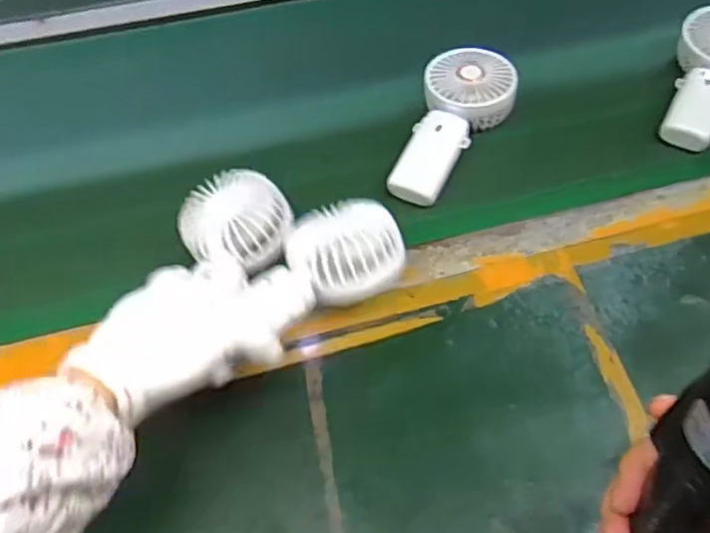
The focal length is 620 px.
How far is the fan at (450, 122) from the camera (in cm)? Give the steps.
Edge pixels: (481, 48), (425, 207)
Actual size: about 16.2 cm
Size in pixels = sqrt((481 - 425)^2 + (207 - 48)^2) = 169 px
Depth = focal length * actual size / size in pixels = 620 * 16.2 / 169 = 59.4 cm
